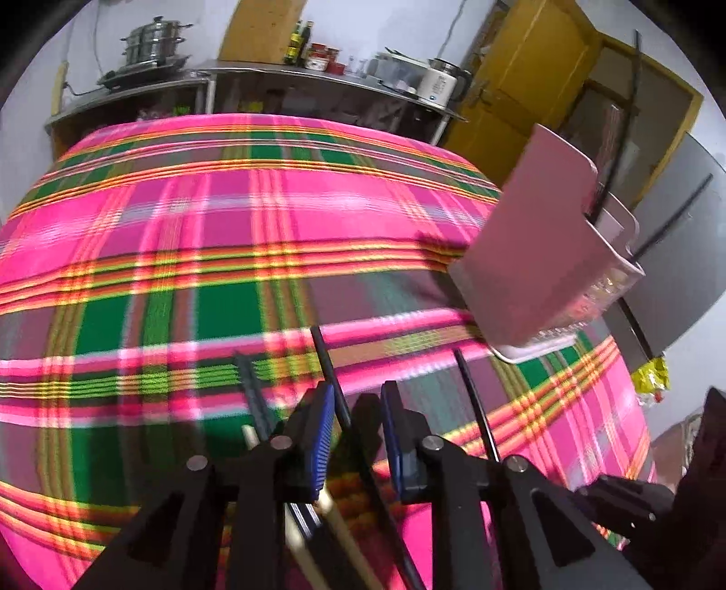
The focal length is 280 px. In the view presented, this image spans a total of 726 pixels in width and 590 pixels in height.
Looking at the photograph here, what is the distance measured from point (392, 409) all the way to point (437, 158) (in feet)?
1.570

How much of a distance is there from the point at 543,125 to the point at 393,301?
1.962m

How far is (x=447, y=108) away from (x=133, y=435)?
1.466 metres

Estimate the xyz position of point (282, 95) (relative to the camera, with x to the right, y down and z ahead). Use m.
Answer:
(-0.367, -1.056, 0.982)

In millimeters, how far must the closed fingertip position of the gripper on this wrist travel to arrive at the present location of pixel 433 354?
55

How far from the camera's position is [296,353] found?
136mm

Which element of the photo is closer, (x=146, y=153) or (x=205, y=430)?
(x=205, y=430)

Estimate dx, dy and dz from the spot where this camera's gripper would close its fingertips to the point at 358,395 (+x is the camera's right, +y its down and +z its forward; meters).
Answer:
(0.000, 0.004, 0.003)

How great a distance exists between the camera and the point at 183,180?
0.186 meters

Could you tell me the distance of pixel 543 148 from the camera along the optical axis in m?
0.120

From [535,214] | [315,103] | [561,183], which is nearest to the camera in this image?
[561,183]

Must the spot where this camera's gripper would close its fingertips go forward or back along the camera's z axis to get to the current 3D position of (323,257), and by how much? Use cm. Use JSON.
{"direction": "forward", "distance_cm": 4.9}

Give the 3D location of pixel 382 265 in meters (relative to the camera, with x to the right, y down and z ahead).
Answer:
(0.016, -0.036, 0.192)

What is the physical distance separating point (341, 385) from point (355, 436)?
0.026 metres

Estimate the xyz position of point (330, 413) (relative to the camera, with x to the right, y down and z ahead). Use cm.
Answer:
(-1.2, 3.9, 10.8)

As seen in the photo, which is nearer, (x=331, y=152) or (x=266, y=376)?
(x=266, y=376)

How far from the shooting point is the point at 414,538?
0.098 m

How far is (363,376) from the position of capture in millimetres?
140

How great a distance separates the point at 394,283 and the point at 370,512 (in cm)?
13.8

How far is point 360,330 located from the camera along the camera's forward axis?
0.510 ft

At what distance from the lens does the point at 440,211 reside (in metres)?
0.275

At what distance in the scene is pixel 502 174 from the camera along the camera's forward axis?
58.73 inches

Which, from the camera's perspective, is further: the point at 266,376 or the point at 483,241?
the point at 483,241

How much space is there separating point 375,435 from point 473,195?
363 mm

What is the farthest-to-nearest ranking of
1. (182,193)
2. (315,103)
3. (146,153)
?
1. (315,103)
2. (146,153)
3. (182,193)

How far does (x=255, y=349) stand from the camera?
0.130 metres

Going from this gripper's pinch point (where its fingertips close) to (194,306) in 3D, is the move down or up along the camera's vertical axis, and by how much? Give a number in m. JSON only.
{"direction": "up", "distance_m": 0.041}
